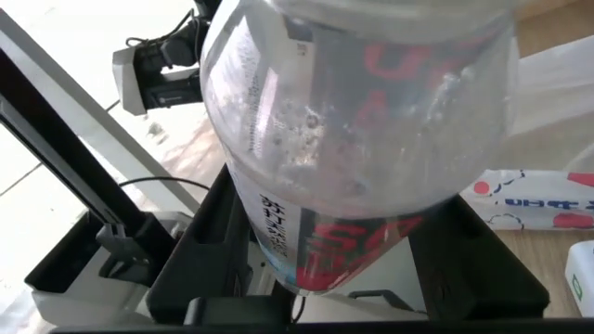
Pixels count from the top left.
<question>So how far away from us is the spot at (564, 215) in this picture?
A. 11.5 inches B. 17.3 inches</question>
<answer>A. 11.5 inches</answer>
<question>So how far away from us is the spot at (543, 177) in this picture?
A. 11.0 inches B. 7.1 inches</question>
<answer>A. 11.0 inches</answer>
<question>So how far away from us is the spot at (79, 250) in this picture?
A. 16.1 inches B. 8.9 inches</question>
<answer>A. 16.1 inches</answer>
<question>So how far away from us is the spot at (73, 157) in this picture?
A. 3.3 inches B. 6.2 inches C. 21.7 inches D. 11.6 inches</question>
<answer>D. 11.6 inches</answer>
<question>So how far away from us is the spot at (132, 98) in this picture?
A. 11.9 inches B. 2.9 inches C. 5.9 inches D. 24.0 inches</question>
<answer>D. 24.0 inches</answer>
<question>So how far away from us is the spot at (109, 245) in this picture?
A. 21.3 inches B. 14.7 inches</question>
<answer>B. 14.7 inches</answer>
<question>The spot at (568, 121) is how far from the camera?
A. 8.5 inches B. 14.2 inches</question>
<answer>B. 14.2 inches</answer>
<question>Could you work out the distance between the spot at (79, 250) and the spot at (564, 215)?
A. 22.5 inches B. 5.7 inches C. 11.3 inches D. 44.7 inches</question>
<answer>A. 22.5 inches</answer>
